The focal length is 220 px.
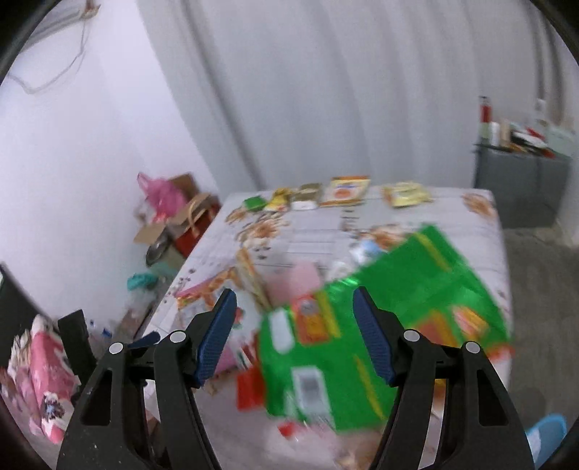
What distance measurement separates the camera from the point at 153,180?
3.784 feet

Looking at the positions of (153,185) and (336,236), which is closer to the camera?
(336,236)

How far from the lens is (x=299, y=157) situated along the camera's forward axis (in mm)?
996

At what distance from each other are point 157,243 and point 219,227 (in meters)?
0.970

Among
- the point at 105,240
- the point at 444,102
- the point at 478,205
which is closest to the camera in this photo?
the point at 478,205

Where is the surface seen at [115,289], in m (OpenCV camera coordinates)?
(-1.269, 0.361, 1.159)

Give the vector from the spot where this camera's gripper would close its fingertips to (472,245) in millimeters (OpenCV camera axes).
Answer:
(240, -27, 104)

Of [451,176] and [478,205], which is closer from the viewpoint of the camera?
[478,205]

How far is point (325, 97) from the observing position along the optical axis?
2.524ft

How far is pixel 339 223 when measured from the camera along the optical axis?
0.357 meters

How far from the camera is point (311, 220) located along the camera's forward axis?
0.384m

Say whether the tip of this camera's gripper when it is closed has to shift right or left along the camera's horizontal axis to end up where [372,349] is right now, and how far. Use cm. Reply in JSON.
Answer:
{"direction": "right", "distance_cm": 2.8}

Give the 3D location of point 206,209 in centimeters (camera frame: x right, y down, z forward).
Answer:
(-51.3, -16.5, 120.3)

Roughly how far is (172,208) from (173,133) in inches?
17.76

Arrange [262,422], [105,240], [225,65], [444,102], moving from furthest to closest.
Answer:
1. [105,240]
2. [225,65]
3. [444,102]
4. [262,422]

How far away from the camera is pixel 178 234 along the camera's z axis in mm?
1159

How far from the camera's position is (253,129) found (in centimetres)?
94.4

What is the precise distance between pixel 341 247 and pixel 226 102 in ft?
3.027

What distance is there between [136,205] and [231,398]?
155.4 cm

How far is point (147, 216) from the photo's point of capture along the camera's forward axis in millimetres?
1328

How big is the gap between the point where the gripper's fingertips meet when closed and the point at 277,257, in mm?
210

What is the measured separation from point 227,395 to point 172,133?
3.959ft

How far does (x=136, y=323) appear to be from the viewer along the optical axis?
3.522 feet

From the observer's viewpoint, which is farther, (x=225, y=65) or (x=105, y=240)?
(x=105, y=240)

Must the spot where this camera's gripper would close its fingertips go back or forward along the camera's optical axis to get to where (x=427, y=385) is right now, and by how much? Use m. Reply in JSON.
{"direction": "back", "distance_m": 0.086}

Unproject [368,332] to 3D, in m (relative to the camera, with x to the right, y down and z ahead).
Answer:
(0.029, 0.038, 0.082)

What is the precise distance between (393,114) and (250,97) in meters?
0.608
